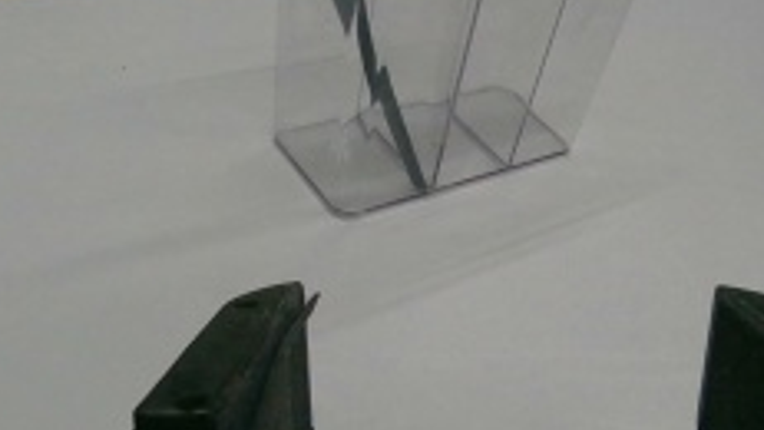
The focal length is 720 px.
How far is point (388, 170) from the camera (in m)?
0.267
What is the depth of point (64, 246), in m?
0.235
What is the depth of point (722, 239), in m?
0.317
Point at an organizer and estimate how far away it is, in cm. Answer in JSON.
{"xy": [454, 11], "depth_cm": 22.9}
